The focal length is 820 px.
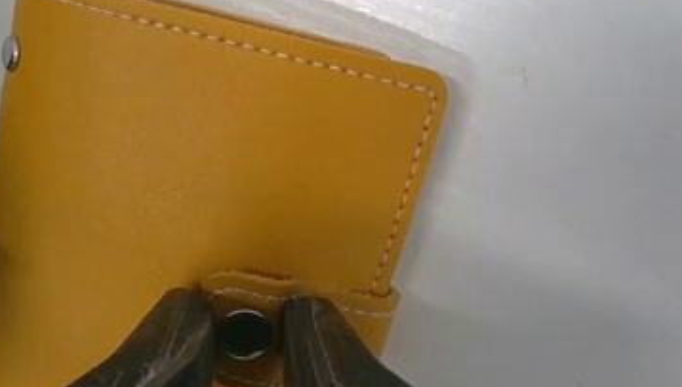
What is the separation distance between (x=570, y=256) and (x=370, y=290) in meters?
0.04

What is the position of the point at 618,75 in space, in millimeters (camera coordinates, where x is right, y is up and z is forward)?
(47, 20, 147)

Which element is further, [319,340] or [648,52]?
[648,52]

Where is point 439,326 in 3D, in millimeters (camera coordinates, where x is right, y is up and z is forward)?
(19, -26, 163)

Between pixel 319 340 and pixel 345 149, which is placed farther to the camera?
pixel 345 149

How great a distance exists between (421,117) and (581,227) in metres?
0.04

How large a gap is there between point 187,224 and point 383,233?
1.44 inches

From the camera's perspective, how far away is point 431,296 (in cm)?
16.2

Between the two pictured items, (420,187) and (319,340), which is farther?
(420,187)

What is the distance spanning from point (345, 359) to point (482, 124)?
0.06 meters

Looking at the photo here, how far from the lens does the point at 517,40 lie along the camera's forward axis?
0.15 m

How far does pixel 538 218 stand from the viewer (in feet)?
0.51

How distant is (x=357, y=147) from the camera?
150 millimetres

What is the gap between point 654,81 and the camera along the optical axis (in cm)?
14.6

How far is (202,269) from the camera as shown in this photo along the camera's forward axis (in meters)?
0.15

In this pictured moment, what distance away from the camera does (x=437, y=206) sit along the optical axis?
15.9 centimetres

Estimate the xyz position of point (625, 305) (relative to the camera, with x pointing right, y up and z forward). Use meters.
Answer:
(0.051, -0.021, 0.154)

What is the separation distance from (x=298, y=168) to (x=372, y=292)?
0.03m

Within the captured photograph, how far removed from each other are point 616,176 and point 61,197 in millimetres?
101

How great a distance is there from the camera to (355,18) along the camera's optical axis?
15.5 centimetres

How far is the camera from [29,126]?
150 millimetres
